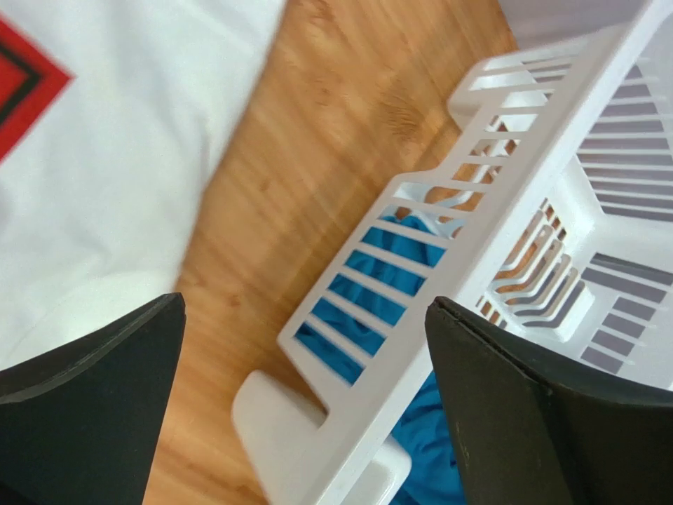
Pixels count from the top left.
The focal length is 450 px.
1. With respect to the basket at <583, 204>, is the white cloth at <57, 250> on the right or the left as seen in the photo?
left
2. Looking at the white cloth at <57, 250>, would the basket at <583, 204> have to come closer to the camera or go farther from it to end up there?
closer
